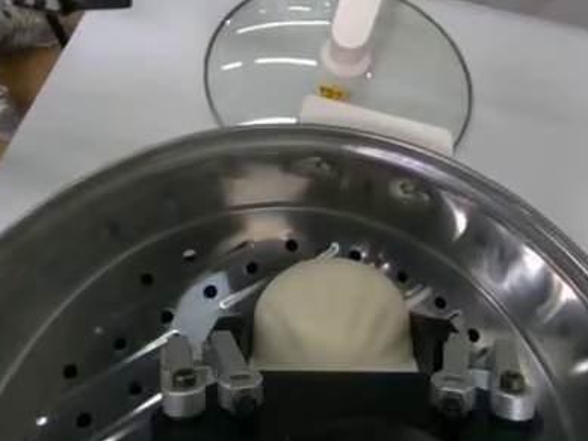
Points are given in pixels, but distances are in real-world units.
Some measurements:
d(the spot at pixel (272, 206), the spot at pixel (23, 71)) ... 146.2 cm
the spot at pixel (393, 94) farther than the spot at pixel (272, 206) by ... 25.1 cm
closest between the spot at pixel (587, 265) and the spot at pixel (300, 319) ... The spot at pixel (587, 265)
camera-nearest of the spot at pixel (271, 246) and the spot at pixel (472, 221) ... The spot at pixel (472, 221)
the spot at pixel (393, 94)–the spot at pixel (300, 319) distance ... 35.4 cm
the spot at pixel (271, 246) to the spot at pixel (472, 221) dist ... 10.5 cm
distance camera to the spot at pixel (23, 71) ... 143.3 cm
